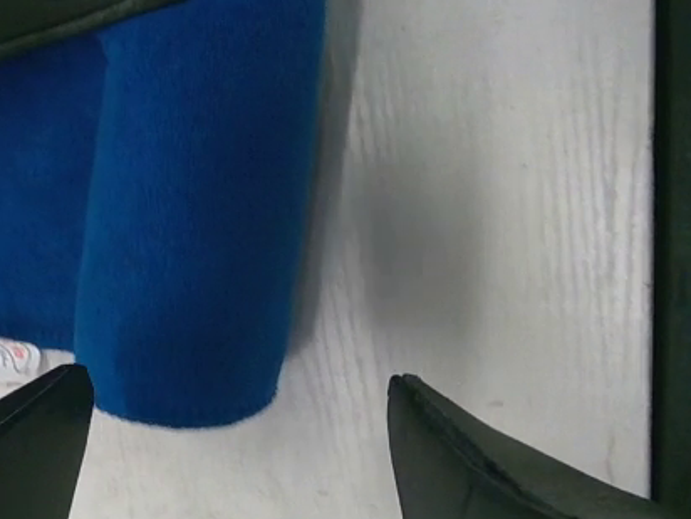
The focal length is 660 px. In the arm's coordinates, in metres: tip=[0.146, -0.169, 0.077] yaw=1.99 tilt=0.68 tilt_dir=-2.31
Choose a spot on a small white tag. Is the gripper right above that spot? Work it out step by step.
Small white tag: at (2, 350)
Where the gripper would land: (277, 343)
Offset right in the picture ~ -0.118 m
Offset up in the picture ~ -0.025 m
Picture right, in the arm's axes = (cos(yaw), sin(yaw)) = (cos(1.99), sin(1.99)) = (-0.407, 0.913)
Picture up, in the arm's axes = (-sin(yaw), cos(yaw)) = (-0.913, -0.407)
Move = offset right * picture right + offset up * picture up = -0.118 * (-0.407, 0.913) + (-0.025) * (-0.913, -0.407) = (0.071, -0.098) m
Target = tip + move = (0.146, -0.169) + (0.071, -0.098) = (0.217, -0.267) m
Length of the move = sqrt(0.071**2 + (-0.098)**2) = 0.121 m
Lined up (within 0.02 m)? 0.121 >= 0.02, so no
